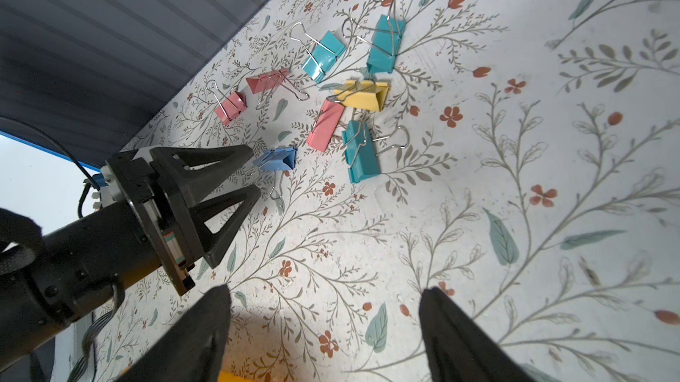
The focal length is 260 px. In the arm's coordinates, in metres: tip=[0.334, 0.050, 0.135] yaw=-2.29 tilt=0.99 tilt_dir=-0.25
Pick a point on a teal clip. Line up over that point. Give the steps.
Teal clip: at (324, 56)
Where the gripper would land: (423, 282)
Offset right in the picture ≈ -0.079 m
Offset up in the picture ≈ 0.222 m
Picture right, in the arm's axes = (cos(yaw), sin(yaw)) = (cos(-2.29), sin(-2.29)) = (-0.659, -0.752)
Picture up, in the arm's axes = (-sin(yaw), cos(yaw)) = (0.752, -0.659)
Move = offset right · picture right + offset up · picture up = -0.079 · (-0.659, -0.752) + 0.222 · (0.752, -0.659) = (0.219, -0.087) m
New position = tip + move = (0.334, 0.050) + (0.219, -0.087) = (0.553, -0.037) m
Length of the move = √(0.219² + (-0.087)²) = 0.236 m
Lined up already (within 0.02 m)? 0.236 ≥ 0.02, so no
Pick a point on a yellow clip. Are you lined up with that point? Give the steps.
Yellow clip: at (365, 95)
Where the gripper would land: (423, 282)
Offset right in the picture ≈ -0.030 m
Offset up in the picture ≈ 0.152 m
Picture right, in the arm's axes = (cos(yaw), sin(yaw)) = (cos(-2.29), sin(-2.29)) = (-0.659, -0.752)
Picture up, in the arm's axes = (-sin(yaw), cos(yaw)) = (0.752, -0.659)
Move = offset right · picture right + offset up · picture up = -0.030 · (-0.659, -0.752) + 0.152 · (0.752, -0.659) = (0.134, -0.078) m
New position = tip + move = (0.334, 0.050) + (0.134, -0.078) = (0.468, -0.028) m
Length of the move = √(0.134² + (-0.078)²) = 0.155 m
Lined up (within 0.02 m)? 0.155 ≥ 0.02, so no
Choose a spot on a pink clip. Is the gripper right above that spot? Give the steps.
Pink clip: at (332, 111)
Where the gripper would land: (423, 282)
Offset right in the picture ≈ -0.073 m
Offset up in the picture ≈ 0.155 m
Picture right, in the arm's axes = (cos(yaw), sin(yaw)) = (cos(-2.29), sin(-2.29)) = (-0.659, -0.752)
Picture up, in the arm's axes = (-sin(yaw), cos(yaw)) = (0.752, -0.659)
Move = offset right · picture right + offset up · picture up = -0.073 · (-0.659, -0.752) + 0.155 · (0.752, -0.659) = (0.165, -0.047) m
New position = tip + move = (0.334, 0.050) + (0.165, -0.047) = (0.499, 0.003) m
Length of the move = √(0.165² + (-0.047)²) = 0.172 m
Lined up (within 0.02 m)? 0.172 ≥ 0.02, so no
